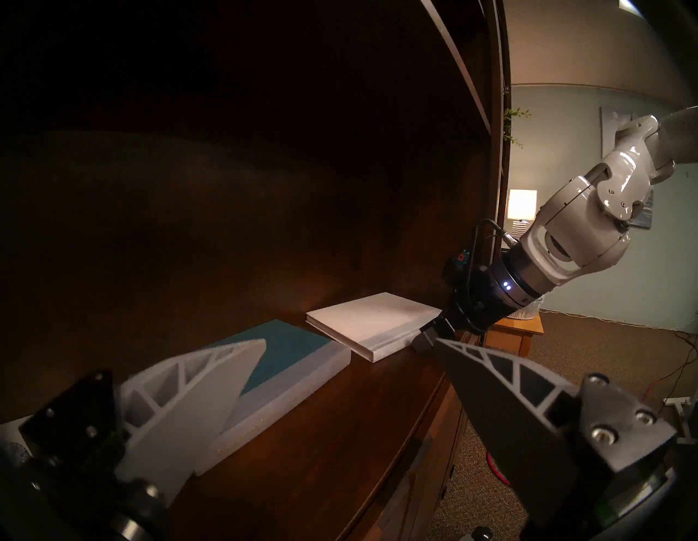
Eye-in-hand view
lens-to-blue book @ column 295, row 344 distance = 38.2 cm
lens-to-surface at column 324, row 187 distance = 53.5 cm
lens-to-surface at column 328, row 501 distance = 18.9 cm
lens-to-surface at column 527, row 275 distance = 30.9 cm
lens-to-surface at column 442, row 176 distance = 56.6 cm
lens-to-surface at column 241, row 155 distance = 36.7 cm
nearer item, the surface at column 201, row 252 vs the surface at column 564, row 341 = the surface at column 201, row 252
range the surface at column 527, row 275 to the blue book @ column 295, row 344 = 32.4 cm
